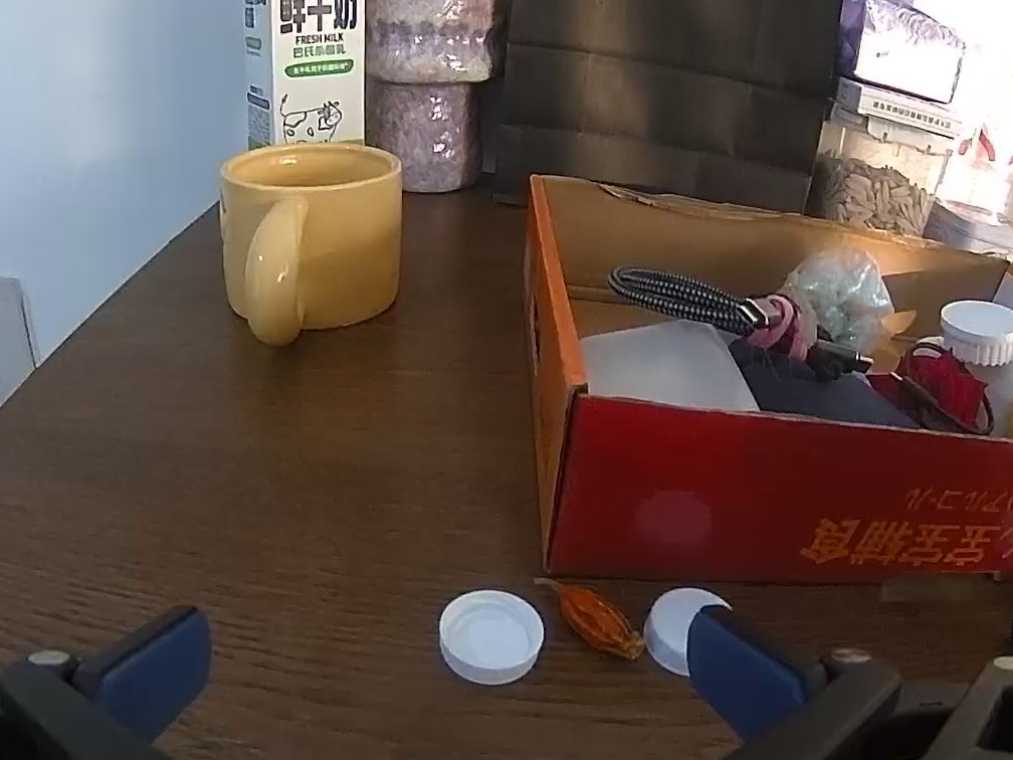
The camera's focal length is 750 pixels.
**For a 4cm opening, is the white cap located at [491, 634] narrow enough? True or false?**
true

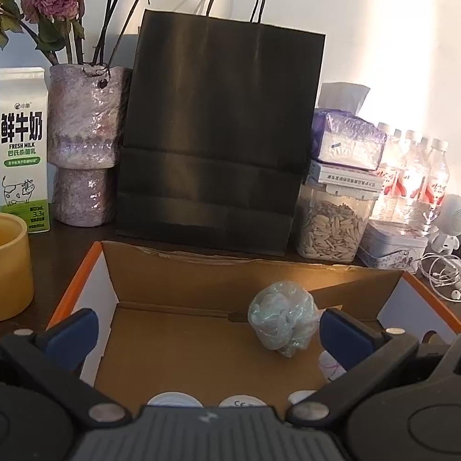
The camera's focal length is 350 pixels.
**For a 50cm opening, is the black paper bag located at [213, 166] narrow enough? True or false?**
true

